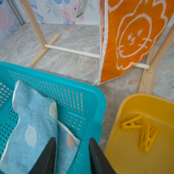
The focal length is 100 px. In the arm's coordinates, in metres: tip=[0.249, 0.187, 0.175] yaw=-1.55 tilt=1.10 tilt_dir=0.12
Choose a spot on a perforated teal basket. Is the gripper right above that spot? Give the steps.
Perforated teal basket: at (92, 93)
Going straight down, the gripper lands at: (83, 149)
Offset right in the picture ≈ 0.021 m
Offset up in the picture ≈ 0.091 m
Picture right, in the arm's axes = (cos(yaw), sin(yaw)) = (cos(-1.55), sin(-1.55)) = (0.021, -1.000)
Picture up, in the arm's axes = (-sin(yaw), cos(yaw)) = (1.000, 0.021)
Move = offset right · picture right + offset up · picture up = 0.021 · (0.021, -1.000) + 0.091 · (1.000, 0.021) = (0.091, -0.019) m
Target = tip + move = (0.249, 0.187) + (0.091, -0.019) = (0.340, 0.168) m
Distance to move = √(0.091² + (-0.019)²) = 0.093 m
Lined up (within 0.02 m)? 0.093 ≥ 0.02, so no
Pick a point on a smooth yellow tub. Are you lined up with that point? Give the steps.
Smooth yellow tub: at (160, 98)
Going straight down, the gripper lands at: (83, 149)
Offset right in the picture ≈ 0.158 m
Offset up in the picture ≈ 0.086 m
Picture right, in the arm's axes = (cos(yaw), sin(yaw)) = (cos(-1.55), sin(-1.55)) = (0.021, -1.000)
Picture up, in the arm's axes = (-sin(yaw), cos(yaw)) = (1.000, 0.021)
Move = offset right · picture right + offset up · picture up = 0.158 · (0.021, -1.000) + 0.086 · (1.000, 0.021) = (0.089, -0.156) m
Target = tip + move = (0.249, 0.187) + (0.089, -0.156) = (0.338, 0.031) m
Distance to move = √(0.089² + (-0.156)²) = 0.180 m
Lined up (within 0.02 m)? 0.180 ≥ 0.02, so no
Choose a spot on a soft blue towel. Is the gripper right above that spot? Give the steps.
Soft blue towel: at (31, 124)
Going straight down, the gripper lands at: (83, 149)
Offset right in the picture ≈ -0.118 m
Offset up in the picture ≈ 0.047 m
Picture right, in the arm's axes = (cos(yaw), sin(yaw)) = (cos(-1.55), sin(-1.55)) = (0.021, -1.000)
Picture up, in the arm's axes = (-sin(yaw), cos(yaw)) = (1.000, 0.021)
Move = offset right · picture right + offset up · picture up = -0.118 · (0.021, -1.000) + 0.047 · (1.000, 0.021) = (0.045, 0.119) m
Target = tip + move = (0.249, 0.187) + (0.045, 0.119) = (0.294, 0.306) m
Distance to move = √(0.045² + 0.119²) = 0.127 m
Lined up (within 0.02 m)? 0.127 ≥ 0.02, so no
